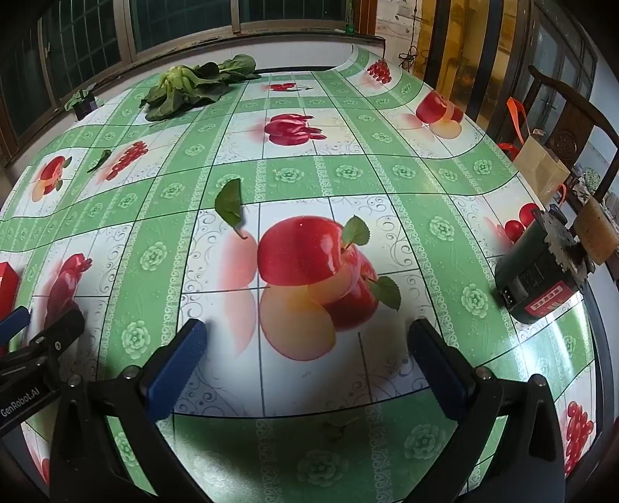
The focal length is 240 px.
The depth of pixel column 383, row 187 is 0.177 m.
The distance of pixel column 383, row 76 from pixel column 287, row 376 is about 0.459 m.
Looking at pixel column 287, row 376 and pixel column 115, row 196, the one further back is pixel column 115, row 196.
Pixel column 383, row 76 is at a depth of 0.321 m.
